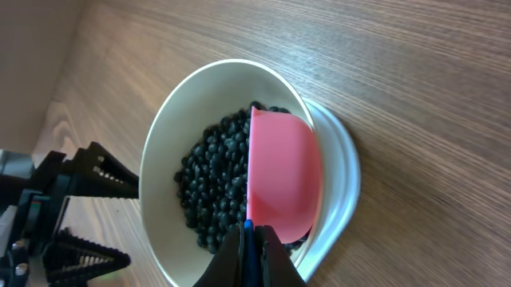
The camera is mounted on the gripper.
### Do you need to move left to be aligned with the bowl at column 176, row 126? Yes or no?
Yes.

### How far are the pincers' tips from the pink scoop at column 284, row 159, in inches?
1.7 inches.

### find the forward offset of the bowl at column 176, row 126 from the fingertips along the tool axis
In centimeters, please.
14.2 centimeters.

